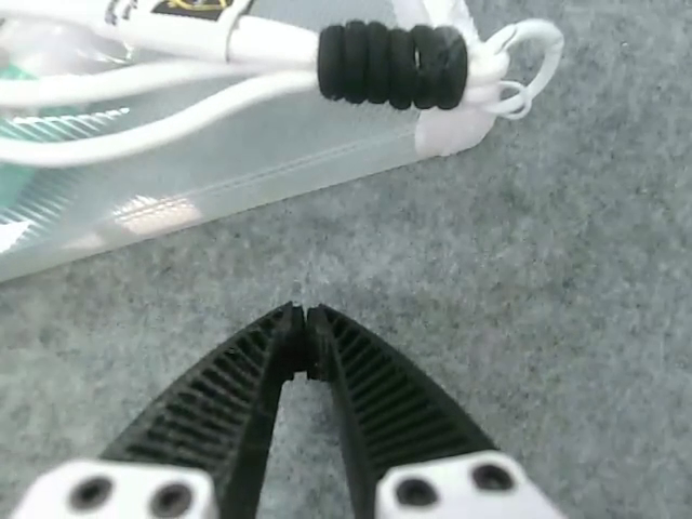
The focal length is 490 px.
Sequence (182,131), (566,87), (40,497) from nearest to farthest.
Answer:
(40,497) < (182,131) < (566,87)

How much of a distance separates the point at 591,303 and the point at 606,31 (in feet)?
0.28

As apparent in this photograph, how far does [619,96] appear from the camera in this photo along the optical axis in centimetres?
15.3

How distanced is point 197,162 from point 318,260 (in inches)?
1.78

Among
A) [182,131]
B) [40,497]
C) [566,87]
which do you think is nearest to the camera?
[40,497]

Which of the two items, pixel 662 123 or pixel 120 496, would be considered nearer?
pixel 120 496

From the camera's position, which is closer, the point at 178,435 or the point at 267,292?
the point at 178,435

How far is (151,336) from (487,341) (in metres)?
0.09

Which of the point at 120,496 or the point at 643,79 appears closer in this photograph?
the point at 120,496

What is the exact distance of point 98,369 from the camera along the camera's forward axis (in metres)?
0.14

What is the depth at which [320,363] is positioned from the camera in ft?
0.40

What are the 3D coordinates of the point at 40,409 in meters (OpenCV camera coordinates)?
(-0.080, 0.041, 0.132)

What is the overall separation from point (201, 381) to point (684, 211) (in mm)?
146

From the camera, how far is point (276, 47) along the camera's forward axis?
0.10 meters

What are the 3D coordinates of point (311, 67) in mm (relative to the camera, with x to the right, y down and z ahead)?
(-6, -40, 105)

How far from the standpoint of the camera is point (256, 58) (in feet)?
0.35

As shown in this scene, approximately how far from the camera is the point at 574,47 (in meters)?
0.15

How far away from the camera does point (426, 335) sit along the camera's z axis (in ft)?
0.46

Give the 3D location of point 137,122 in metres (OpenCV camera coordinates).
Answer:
(-0.058, -0.039, 0.143)

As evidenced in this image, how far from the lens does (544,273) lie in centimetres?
14.4

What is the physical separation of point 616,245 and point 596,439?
2.20 inches

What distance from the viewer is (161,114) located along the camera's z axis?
144mm

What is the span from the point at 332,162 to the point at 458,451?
0.294 ft
